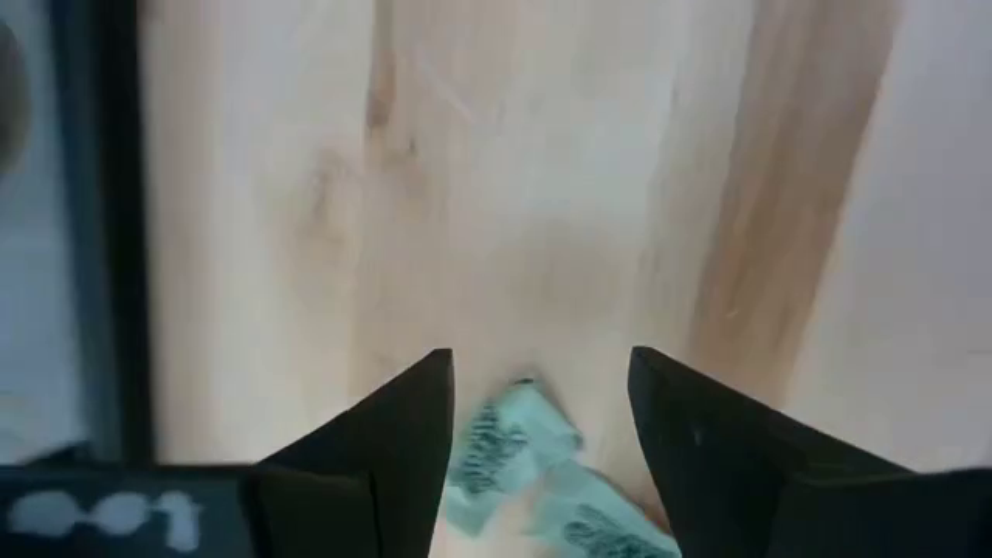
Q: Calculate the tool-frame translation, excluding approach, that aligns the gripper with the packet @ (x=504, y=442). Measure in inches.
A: left 0.3 inches, then down 1.6 inches
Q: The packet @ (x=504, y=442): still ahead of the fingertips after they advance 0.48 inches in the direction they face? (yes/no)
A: yes
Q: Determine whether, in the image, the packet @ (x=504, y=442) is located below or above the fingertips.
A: below
